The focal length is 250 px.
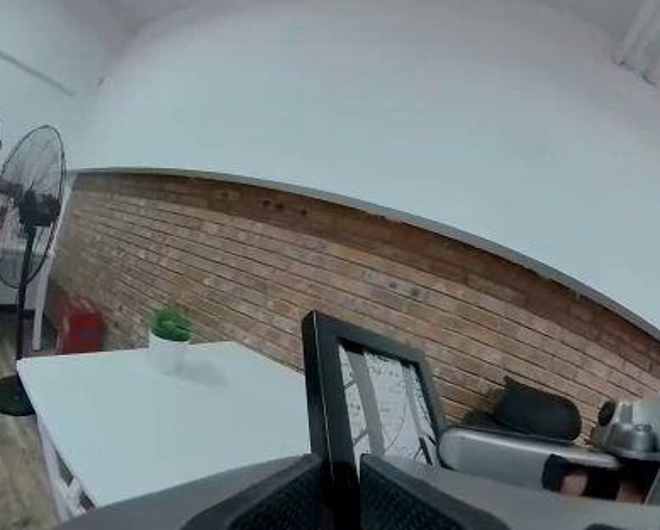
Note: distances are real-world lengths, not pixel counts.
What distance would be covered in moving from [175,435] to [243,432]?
14.2 centimetres

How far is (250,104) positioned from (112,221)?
1241 millimetres

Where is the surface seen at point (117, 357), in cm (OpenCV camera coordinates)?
(-56.6, 21.4, 53.5)

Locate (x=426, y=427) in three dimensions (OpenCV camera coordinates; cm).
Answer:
(5.7, 9.1, 12.2)

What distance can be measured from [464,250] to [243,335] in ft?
3.127

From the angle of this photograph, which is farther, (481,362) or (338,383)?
(481,362)

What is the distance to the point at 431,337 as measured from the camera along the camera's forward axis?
853 mm

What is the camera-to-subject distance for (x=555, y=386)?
2.251 feet

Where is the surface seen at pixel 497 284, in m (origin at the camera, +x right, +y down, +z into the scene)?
(0.607, 0.048, 0.834)

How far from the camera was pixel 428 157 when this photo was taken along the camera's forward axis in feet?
2.823

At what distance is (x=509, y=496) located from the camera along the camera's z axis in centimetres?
4.7

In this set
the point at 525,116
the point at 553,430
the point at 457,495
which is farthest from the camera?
the point at 525,116

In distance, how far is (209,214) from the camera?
1244 mm

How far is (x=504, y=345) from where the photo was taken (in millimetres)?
777

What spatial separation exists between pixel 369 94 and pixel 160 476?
129.5 centimetres

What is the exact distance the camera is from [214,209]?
124.0cm

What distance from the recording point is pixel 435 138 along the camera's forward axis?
0.866 meters

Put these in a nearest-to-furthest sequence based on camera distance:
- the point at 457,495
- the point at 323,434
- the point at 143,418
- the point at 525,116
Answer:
1. the point at 457,495
2. the point at 323,434
3. the point at 143,418
4. the point at 525,116

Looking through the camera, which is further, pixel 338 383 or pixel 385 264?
pixel 385 264

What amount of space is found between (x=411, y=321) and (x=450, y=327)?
0.469 feet

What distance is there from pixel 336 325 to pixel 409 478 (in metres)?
0.083

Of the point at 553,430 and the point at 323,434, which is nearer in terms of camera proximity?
the point at 323,434

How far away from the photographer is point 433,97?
0.899 metres
